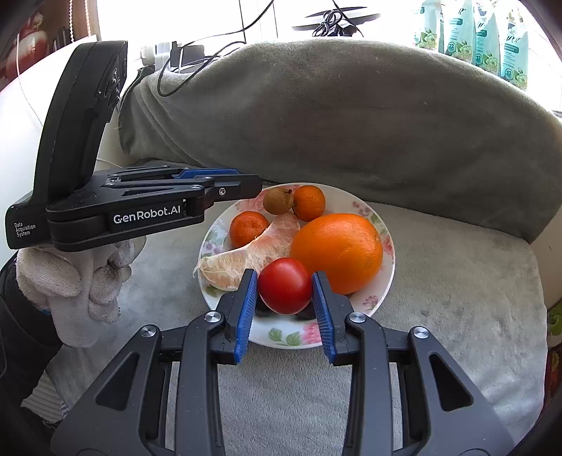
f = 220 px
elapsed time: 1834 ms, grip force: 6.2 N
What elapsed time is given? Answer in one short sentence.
The elapsed time is 1834 ms.

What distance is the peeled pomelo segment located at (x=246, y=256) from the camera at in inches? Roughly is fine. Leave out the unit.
7

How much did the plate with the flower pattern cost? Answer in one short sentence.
I can't tell from the photo what the plate cost.

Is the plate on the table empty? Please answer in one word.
No

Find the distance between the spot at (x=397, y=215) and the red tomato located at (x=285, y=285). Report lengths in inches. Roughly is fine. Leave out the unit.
8

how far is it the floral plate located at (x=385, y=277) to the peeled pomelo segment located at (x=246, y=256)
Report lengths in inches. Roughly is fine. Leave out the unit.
5

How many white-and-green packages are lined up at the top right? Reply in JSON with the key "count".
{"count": 4}

